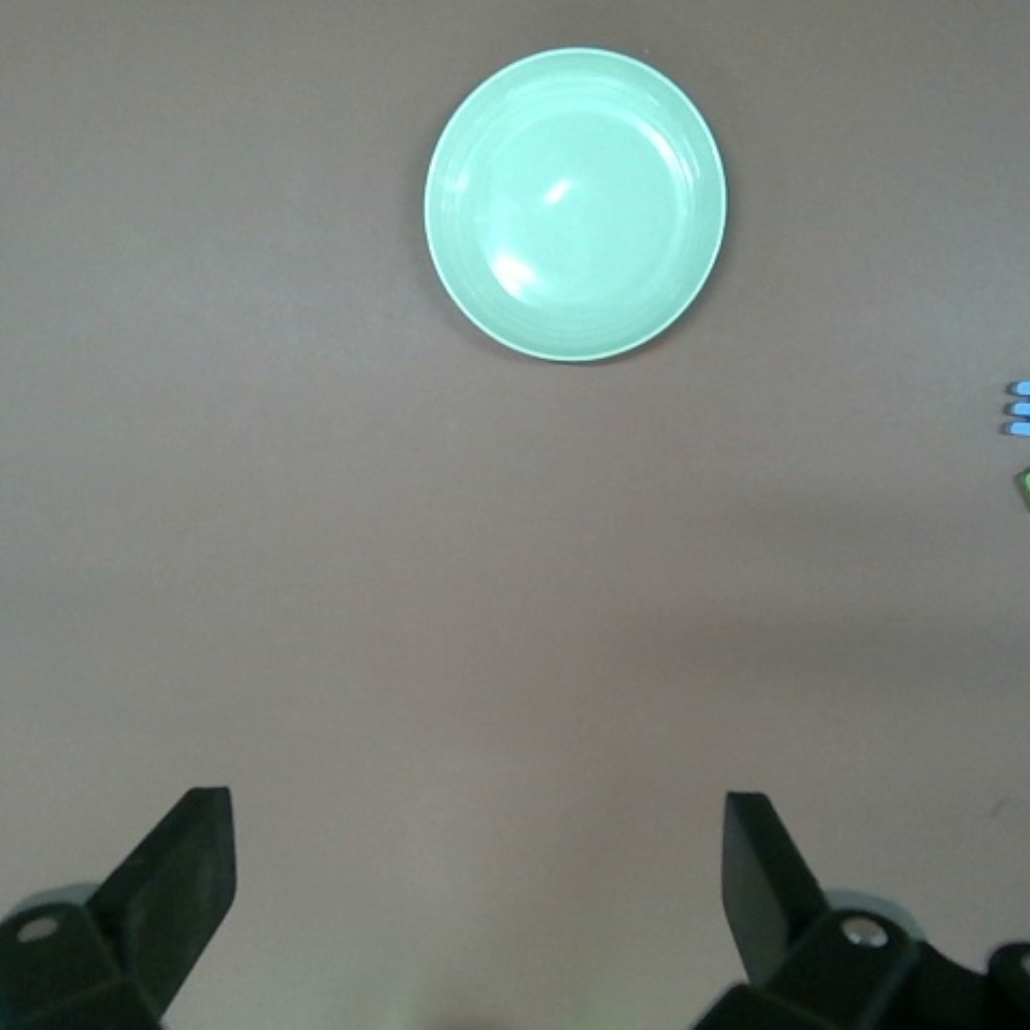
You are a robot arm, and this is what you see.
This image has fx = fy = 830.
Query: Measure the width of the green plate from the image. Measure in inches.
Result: 7.9
